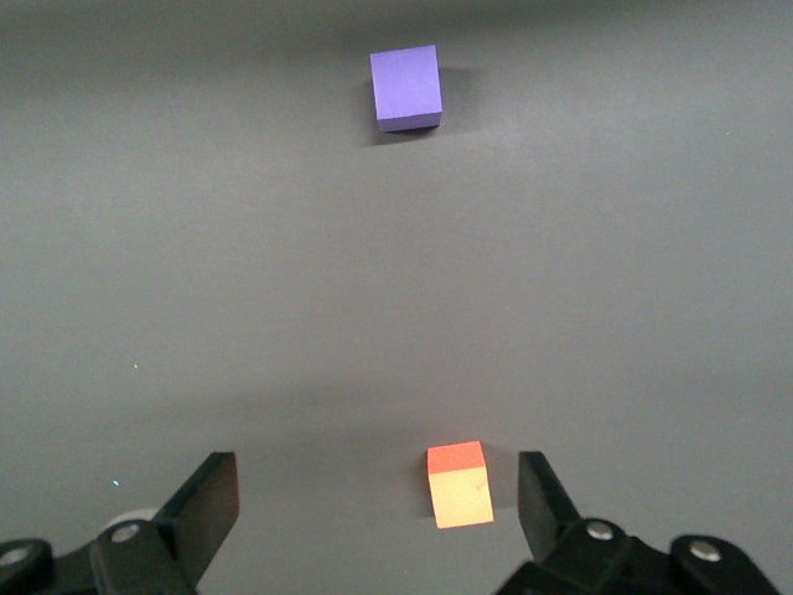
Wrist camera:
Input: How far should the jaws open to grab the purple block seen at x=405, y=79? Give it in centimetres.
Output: 6.0 cm or so.
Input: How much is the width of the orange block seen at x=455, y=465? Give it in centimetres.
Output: Around 6.1 cm across.
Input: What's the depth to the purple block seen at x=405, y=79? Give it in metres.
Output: Roughly 0.444 m.
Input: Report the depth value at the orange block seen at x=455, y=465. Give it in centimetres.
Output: 50.9 cm, roughly.
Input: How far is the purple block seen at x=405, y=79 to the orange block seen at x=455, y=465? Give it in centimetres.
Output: Estimated: 39.0 cm.
